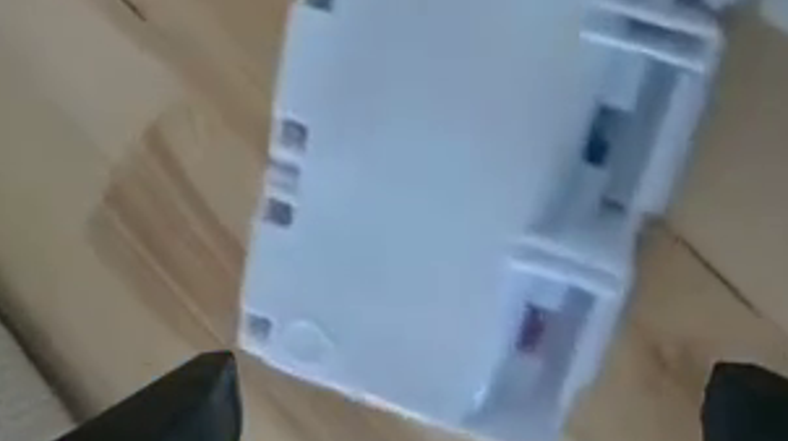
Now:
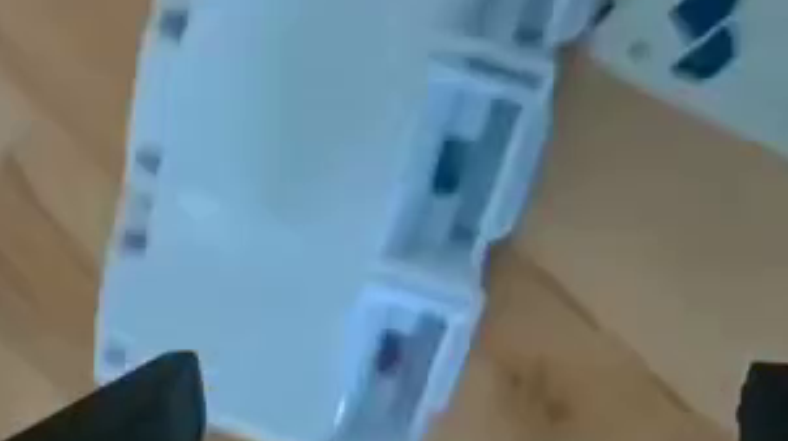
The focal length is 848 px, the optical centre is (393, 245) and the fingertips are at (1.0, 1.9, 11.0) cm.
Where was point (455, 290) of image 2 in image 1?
[603, 266]
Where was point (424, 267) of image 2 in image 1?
[570, 242]
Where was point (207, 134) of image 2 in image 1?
[342, 105]
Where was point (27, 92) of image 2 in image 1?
[171, 66]
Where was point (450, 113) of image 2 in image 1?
[602, 81]
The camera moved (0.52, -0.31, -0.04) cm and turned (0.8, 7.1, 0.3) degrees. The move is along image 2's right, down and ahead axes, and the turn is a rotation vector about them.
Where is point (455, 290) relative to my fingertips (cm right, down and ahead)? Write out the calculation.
Match in image 1: (603, 266)
Lens distortion: small
With the camera's turn undone = (603, 266) rotated by (-0.8, -7.1, -0.3) degrees = (494, 276)
Shift in x = 494 - 455 = 39 px
Pixels from centre = 494 - 393 = 101 px
Depth = (focal length × move right - pixels from centre × move ahead) / shift = (848 × 0.52 - 101 × (-0.04)) / 39 = (440.96 - (-4.04)) / 39 = 445 / 39 = 11.4 cm
Right of the camera = (x - centre x) × depth / focal length = (455 - 393) × 11.4 / 848 = 0.8 cm
Down from the camera = (y - centre y) × depth / focal length = (290 - 245) × 11.4 / 848 = 0.6 cm
Offset = (right, down, depth) - fingertips = (0.8, 0.6, 11.4) - (1.0, 1.9, 11.0) = (-0.2, -1.3, 0.4) cm
Between the fingers? maybe
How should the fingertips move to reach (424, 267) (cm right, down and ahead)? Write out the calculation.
Match in image 1: (570, 242)
Lens distortion: small
With the camera's turn undone = (570, 242) rotated by (-0.8, -7.1, -0.3) degrees = (463, 253)
Shift in x = 463 - 424 = 39 px
Pixels from centre = 463 - 393 = 70 px
Depth = (focal length × move right - pixels from centre × move ahead) / shift = (848 × 0.52 - 70 × (-0.04)) / 39 = (440.96 - (-2.8)) / 39 = 443.76 / 39 = 11.4 cm
Right of the camera = (x - centre x) × depth / focal length = (424 - 393) × 11.4 / 848 = 0.4 cm
Down from the camera = (y - centre y) × depth / focal length = (267 - 245) × 11.4 / 848 = 0.3 cm
Offset = (right, down, depth) - fingertips = (0.4, 0.3, 11.4) - (1.0, 1.9, 11.0) = (-0.6, -1.6, 0.4) cm
Between the fingers? maybe
